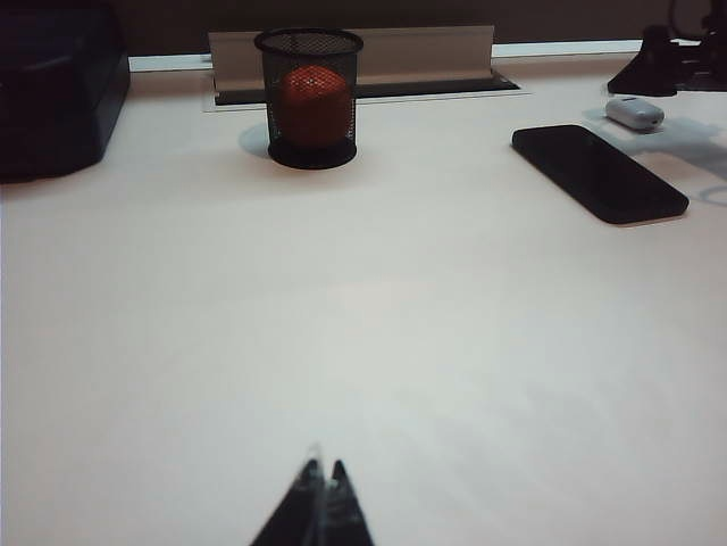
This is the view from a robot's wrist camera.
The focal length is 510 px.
In the comparison between the spot at (660, 519) and the spot at (495, 39), the closer to the camera is the spot at (660, 519).
The distance between the camera and the spot at (458, 76) comes out to 68.9 centimetres.
Seen from the camera, the spot at (44, 167) lies at a depth of 42.6 centimetres.
From the viewpoint of this photo, the spot at (351, 346) is 28.8 centimetres away.
In this photo, of the spot at (578, 323) and the spot at (133, 395), the one closer to the camera is the spot at (133, 395).
The straight-line distance between the spot at (458, 76) and the spot at (351, 346) is 51.8 centimetres.
The actual distance between the spot at (578, 323) and the spot at (133, 395) is close to 24.9 centimetres.
